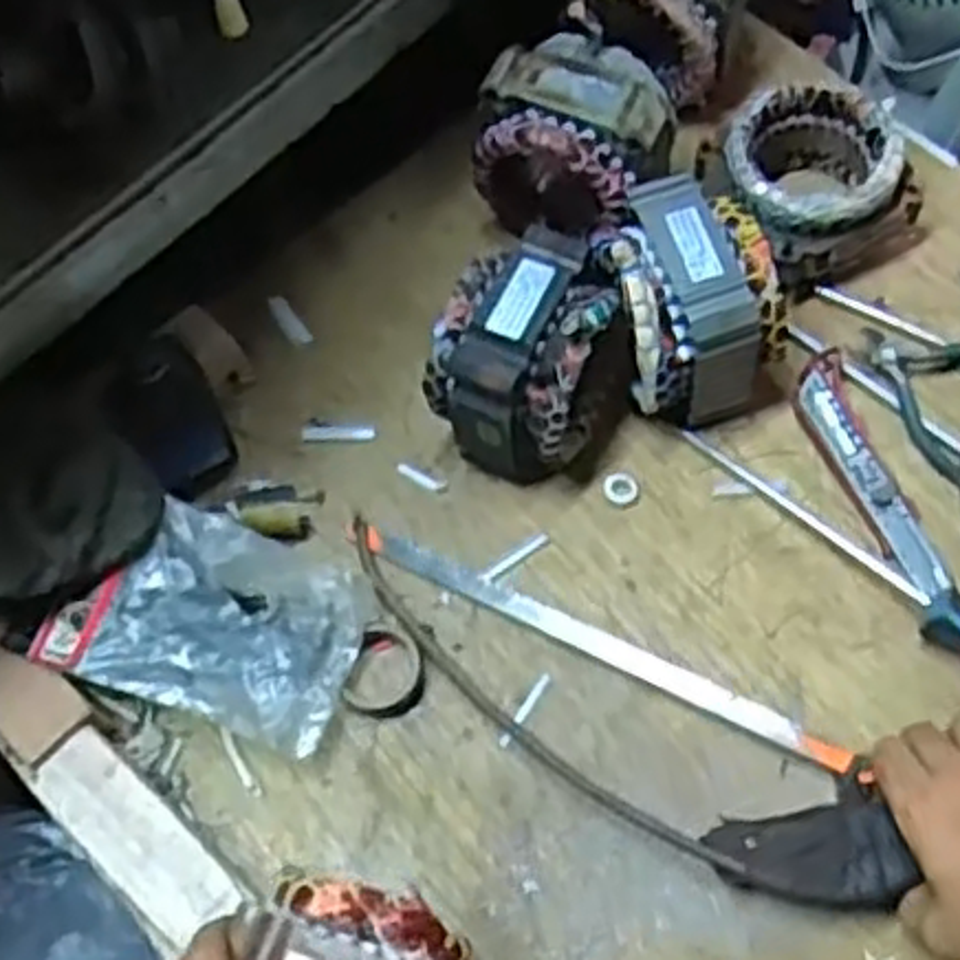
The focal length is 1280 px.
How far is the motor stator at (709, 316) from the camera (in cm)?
70.6
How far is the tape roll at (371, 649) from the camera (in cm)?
66.8
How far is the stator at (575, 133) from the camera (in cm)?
74.7
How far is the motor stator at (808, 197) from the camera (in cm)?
76.3
